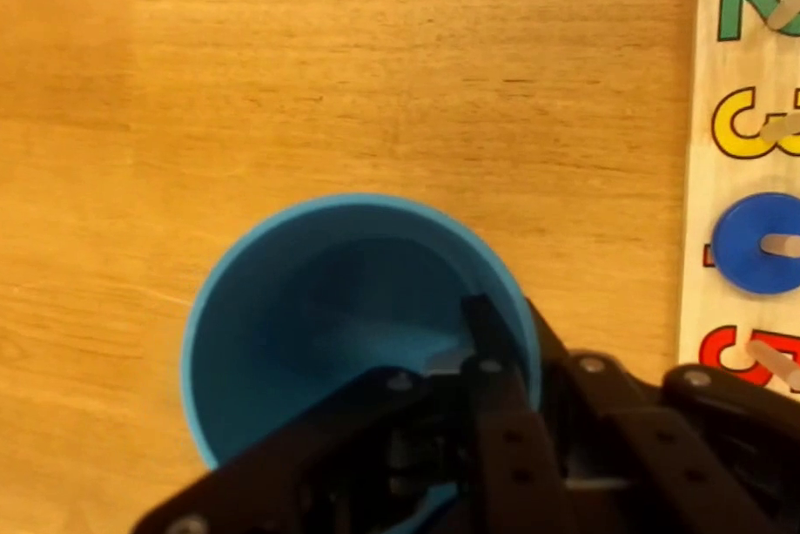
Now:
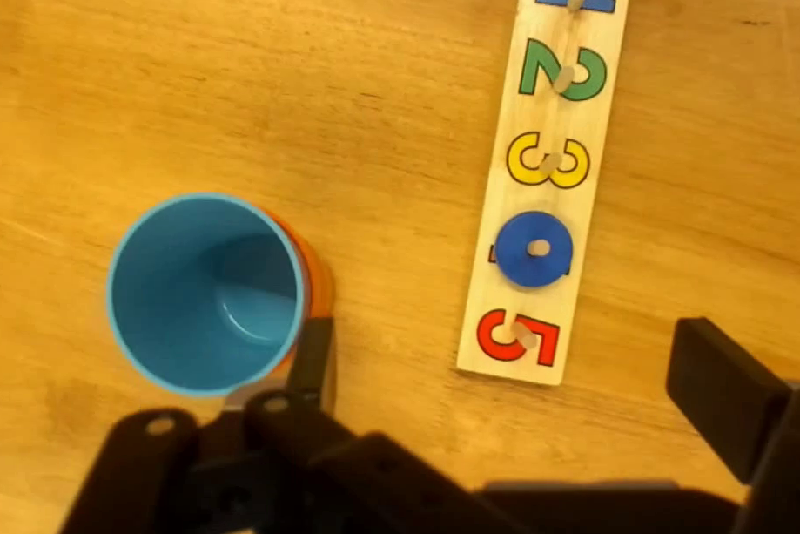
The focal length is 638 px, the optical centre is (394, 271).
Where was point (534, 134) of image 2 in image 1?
[748, 91]
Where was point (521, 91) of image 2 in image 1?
[720, 37]
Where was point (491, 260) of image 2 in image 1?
[707, 263]
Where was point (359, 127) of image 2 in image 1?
[509, 122]
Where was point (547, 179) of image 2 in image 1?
[774, 148]
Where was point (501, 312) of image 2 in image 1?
[731, 329]
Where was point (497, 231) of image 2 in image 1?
[711, 225]
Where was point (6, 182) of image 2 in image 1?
[134, 247]
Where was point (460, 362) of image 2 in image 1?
hidden
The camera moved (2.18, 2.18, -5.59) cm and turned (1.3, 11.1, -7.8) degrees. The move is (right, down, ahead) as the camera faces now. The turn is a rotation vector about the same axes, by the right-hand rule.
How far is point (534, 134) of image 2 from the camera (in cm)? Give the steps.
Same point in image 1: (748, 91)
Lens distortion: small
Corrected for the turn = (748, 91) rotated by (-1.3, -11.1, 7.8) degrees = (617, 158)
Shift in x = 617 - 534 = 83 px
Pixels from centre = 617 - 394 = 223 px
Depth = (focal length × move right - pixels from centre × move ahead) / shift = (638 × 2.18 - 223 × (-5.59)) / 83 = (1390.84 - (-1246.57)) / 83 = 2637.41 / 83 = 31.8 cm
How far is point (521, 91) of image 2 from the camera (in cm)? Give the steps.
Same point in image 1: (720, 37)
Lens distortion: small
Corrected for the turn = (720, 37) rotated by (-1.3, -11.1, 7.8) degrees = (600, 105)
Shift in x = 600 - 521 = 79 px
Pixels from centre = 600 - 394 = 206 px
Depth = (focal length × move right - pixels from centre × move ahead) / shift = (638 × 2.18 - 206 × (-5.59)) / 79 = (1390.84 - (-1151.54)) / 79 = 2542.38 / 79 = 32.2 cm
